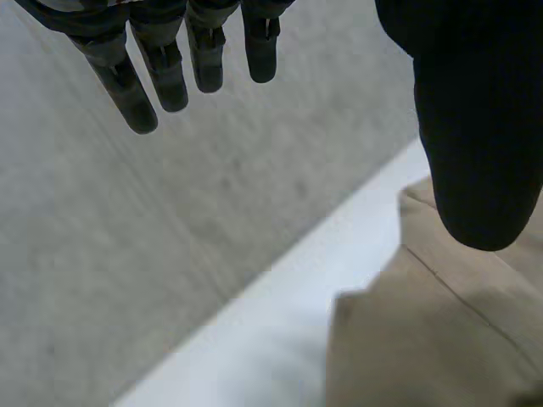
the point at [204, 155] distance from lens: 20.6 inches
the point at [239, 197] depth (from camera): 21.1 inches
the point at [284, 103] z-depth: 24.1 inches
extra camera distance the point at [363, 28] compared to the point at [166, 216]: 10.5 inches
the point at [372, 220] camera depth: 16.7 inches
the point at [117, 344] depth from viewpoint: 16.7 inches
